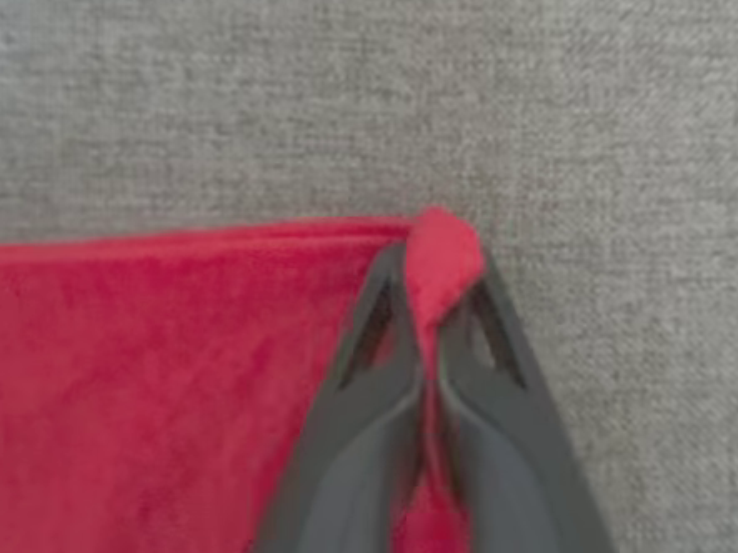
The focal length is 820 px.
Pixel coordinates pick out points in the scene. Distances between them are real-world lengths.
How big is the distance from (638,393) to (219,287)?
0.052m

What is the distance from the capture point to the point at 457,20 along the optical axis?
95mm

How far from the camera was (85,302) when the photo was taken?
0.317ft

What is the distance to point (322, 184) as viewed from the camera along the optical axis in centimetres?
9.6

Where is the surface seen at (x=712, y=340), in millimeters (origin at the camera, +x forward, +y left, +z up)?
(97, -42, -8)

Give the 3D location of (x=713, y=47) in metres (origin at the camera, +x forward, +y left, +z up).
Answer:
(0.097, -0.043, 0.029)

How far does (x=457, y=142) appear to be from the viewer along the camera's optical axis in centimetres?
9.6

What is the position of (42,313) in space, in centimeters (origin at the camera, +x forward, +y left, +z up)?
(9.7, 3.6, -0.4)

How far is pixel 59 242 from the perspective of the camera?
0.314 ft

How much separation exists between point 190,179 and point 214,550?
1.68 inches

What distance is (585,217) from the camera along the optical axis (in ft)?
0.316

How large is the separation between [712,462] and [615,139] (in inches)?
1.65

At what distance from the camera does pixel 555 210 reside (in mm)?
96

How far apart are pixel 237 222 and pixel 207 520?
3.5 cm

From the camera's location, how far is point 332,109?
95 millimetres

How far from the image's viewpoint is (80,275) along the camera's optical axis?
0.096 meters

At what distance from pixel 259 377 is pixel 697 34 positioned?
6.8cm
